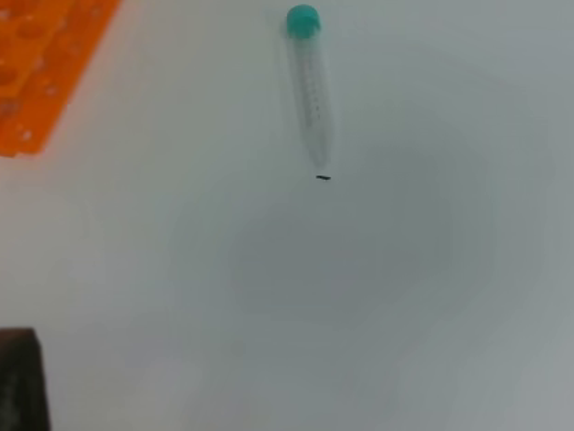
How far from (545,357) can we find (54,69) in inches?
12.59

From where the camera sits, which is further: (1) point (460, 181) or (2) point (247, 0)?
(2) point (247, 0)

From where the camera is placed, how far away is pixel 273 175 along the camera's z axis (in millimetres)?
473

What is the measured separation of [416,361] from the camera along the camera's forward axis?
1.331 feet

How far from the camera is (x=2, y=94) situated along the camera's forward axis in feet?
1.453

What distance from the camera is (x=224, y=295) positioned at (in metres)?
0.427

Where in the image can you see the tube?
(308,96)

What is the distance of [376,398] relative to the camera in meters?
0.395

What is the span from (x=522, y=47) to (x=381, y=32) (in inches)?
3.67

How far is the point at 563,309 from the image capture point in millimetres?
423

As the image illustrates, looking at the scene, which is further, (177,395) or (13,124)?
(13,124)

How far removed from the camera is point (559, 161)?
48.1cm

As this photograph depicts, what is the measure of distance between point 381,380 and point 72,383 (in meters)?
0.143

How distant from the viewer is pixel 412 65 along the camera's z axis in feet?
1.729

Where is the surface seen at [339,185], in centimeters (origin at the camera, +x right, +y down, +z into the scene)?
(3.0, -1.7, 46.9)

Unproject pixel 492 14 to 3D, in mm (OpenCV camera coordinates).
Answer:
(139, -137, 557)

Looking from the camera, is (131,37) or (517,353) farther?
(131,37)

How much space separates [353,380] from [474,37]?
25.9cm
